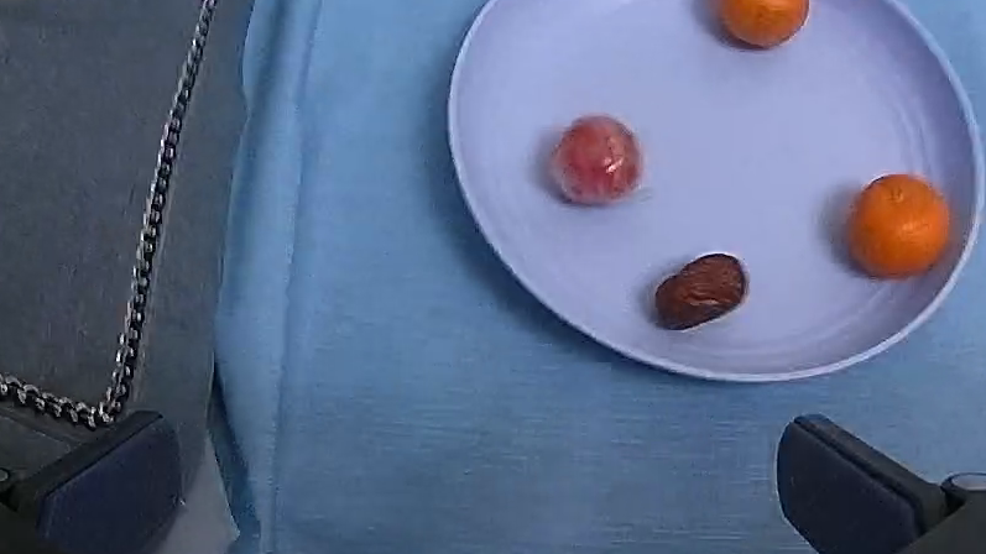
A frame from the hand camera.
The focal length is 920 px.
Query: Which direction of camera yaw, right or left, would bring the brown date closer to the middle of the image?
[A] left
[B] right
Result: [B]
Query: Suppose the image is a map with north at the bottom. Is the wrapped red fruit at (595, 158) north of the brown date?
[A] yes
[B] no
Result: [B]
